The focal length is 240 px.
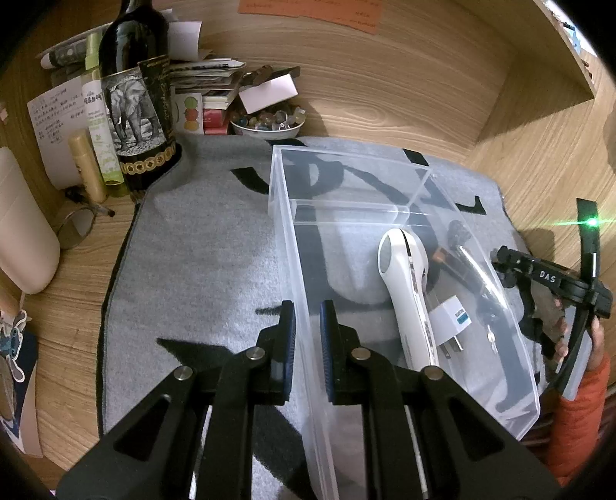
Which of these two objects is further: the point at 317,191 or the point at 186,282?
the point at 317,191

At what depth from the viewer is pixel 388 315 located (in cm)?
18.6

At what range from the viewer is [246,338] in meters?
0.155

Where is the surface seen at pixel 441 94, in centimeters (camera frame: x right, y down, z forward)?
(25.7, -29.6, 32.5)

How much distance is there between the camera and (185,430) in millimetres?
44

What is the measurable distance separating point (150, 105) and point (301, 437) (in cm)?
28.5

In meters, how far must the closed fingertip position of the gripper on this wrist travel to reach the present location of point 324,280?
0.069

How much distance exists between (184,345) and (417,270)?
0.185m

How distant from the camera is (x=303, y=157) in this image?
0.185 metres

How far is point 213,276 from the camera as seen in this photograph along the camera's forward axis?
0.590 feet

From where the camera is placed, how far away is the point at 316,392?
85mm

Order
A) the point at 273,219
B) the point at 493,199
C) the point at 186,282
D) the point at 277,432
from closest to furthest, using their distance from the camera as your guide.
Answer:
the point at 277,432, the point at 186,282, the point at 273,219, the point at 493,199

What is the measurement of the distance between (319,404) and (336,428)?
0.250 ft

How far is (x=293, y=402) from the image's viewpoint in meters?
0.133

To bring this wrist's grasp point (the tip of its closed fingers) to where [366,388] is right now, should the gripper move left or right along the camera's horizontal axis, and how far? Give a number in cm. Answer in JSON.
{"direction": "right", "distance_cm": 1.9}

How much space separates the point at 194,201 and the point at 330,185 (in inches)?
5.45

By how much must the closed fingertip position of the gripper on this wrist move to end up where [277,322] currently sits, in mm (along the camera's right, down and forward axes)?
(-22, 20, 38)

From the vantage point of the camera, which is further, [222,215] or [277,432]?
[222,215]

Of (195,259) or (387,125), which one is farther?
(387,125)

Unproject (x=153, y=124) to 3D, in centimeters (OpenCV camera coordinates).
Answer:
(-14.1, -11.4, 16.0)

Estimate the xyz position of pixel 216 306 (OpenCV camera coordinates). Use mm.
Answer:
(-68, 44, 165)

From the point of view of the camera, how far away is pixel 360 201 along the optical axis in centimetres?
23.8

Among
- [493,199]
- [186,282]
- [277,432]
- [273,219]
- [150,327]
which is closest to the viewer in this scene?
[277,432]

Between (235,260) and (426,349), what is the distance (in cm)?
16.6

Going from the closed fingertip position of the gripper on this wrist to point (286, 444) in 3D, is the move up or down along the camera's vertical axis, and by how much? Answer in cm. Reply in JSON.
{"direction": "down", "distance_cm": 9.3}

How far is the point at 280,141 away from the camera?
0.284m

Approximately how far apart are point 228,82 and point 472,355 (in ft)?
1.259
